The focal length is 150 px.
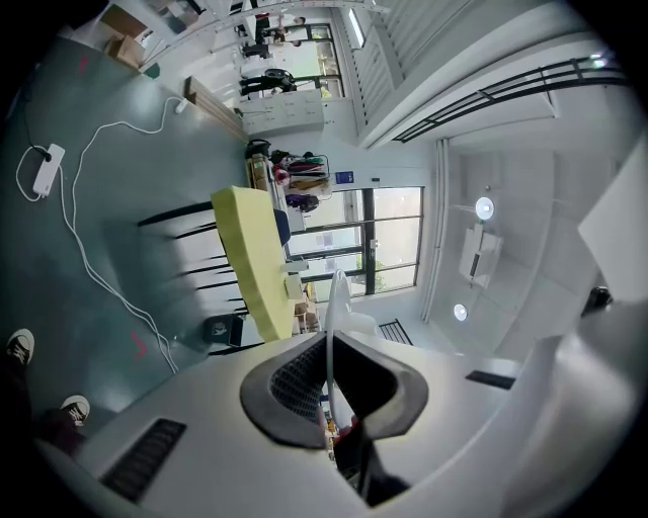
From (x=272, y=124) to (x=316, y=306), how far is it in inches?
202.45

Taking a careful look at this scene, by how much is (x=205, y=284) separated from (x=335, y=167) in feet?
11.774

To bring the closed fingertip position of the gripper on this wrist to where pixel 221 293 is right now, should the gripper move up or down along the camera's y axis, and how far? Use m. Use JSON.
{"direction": "down", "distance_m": 0.327}

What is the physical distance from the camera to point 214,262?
55.01 inches

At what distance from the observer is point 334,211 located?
410.2 centimetres

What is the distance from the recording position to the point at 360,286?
16.683 feet

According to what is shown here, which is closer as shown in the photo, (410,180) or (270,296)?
(270,296)

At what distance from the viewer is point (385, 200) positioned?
4.080 meters

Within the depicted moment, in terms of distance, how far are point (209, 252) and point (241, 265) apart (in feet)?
3.204

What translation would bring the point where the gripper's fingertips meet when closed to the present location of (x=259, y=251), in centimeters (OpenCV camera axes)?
(-40.1, -9.1, 76.2)

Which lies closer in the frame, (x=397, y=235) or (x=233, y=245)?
(x=233, y=245)

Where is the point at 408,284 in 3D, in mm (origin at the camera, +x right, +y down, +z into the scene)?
(3100, 1015, 5285)

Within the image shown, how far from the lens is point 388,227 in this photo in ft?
14.447

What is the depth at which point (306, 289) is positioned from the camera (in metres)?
4.517

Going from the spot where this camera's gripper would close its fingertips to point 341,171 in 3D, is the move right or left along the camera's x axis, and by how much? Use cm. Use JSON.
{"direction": "right", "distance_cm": 38.9}

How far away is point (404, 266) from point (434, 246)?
122.8 cm

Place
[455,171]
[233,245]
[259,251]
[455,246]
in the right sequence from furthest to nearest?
[455,246] → [455,171] → [259,251] → [233,245]

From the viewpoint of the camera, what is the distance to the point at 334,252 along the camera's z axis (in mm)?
4558

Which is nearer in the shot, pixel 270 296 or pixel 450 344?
pixel 270 296

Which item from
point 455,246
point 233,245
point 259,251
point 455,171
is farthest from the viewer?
point 455,246

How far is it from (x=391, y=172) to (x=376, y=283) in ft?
11.567

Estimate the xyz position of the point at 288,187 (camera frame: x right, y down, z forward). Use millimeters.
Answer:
(-853, -1599, 3258)

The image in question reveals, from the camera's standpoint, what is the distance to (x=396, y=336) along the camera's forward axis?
482.2 cm

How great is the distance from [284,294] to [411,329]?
18.609 ft

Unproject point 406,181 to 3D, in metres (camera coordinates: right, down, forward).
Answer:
(2.240, -2.116, 3.709)

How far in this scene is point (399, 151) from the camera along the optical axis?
11.028 feet

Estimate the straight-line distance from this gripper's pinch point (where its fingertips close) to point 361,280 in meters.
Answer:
5.091
